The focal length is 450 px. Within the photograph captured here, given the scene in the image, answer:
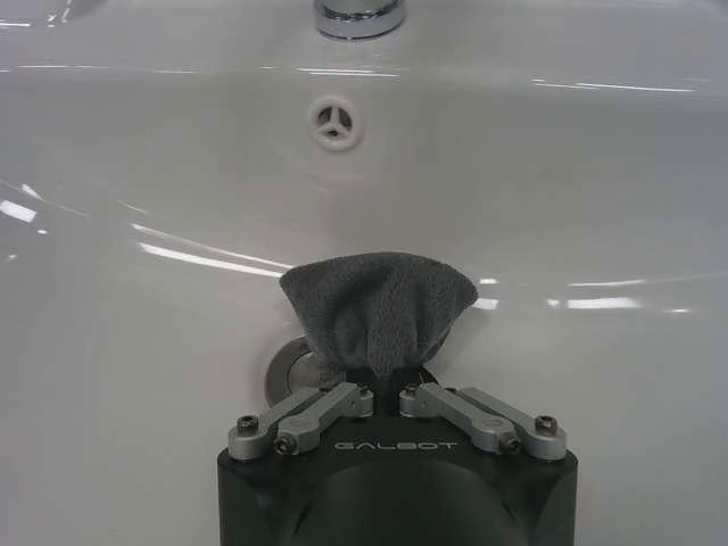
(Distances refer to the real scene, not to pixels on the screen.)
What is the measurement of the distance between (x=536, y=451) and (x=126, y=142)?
0.257 m

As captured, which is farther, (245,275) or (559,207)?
(245,275)

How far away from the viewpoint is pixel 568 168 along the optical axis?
8.13 inches

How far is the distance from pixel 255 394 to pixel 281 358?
24mm

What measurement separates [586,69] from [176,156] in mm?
212

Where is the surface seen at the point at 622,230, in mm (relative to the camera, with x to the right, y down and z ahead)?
(135, -23, 224)

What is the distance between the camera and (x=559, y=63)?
7.77 inches

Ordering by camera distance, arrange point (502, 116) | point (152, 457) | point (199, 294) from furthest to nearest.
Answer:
point (199, 294), point (152, 457), point (502, 116)

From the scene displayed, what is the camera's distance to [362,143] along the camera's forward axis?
22.1 centimetres

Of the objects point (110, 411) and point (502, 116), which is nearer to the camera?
point (502, 116)

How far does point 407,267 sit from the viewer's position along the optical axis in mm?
190

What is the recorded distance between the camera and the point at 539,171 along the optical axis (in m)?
0.210

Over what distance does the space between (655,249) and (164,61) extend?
27.5 centimetres

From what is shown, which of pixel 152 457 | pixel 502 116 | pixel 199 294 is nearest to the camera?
pixel 502 116

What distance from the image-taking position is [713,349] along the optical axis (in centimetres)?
22.6

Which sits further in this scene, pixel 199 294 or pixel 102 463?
pixel 199 294

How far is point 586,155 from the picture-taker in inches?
7.86

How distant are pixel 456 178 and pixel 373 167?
0.042 meters

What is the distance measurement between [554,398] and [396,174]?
5.58 inches

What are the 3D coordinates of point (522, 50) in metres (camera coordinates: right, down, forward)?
(0.076, -0.104, 0.204)

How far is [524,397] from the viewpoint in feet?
0.755

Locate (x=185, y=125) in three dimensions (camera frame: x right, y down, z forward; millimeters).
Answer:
(-92, -81, 238)

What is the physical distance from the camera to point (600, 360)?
23.5cm
